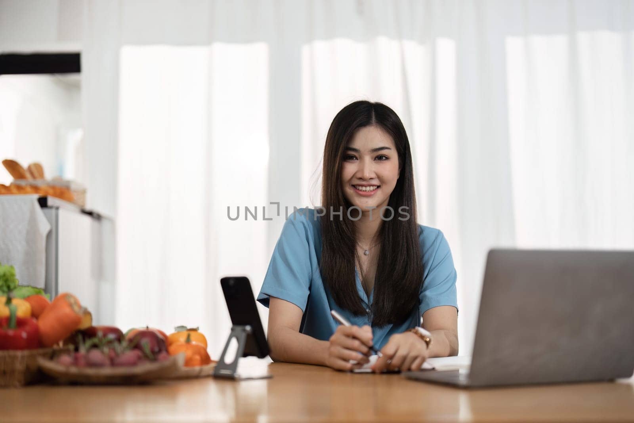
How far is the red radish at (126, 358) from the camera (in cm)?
93.7
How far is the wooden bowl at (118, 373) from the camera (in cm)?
92.3
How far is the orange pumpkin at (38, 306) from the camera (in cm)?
103.2
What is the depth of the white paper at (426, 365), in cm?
123.1
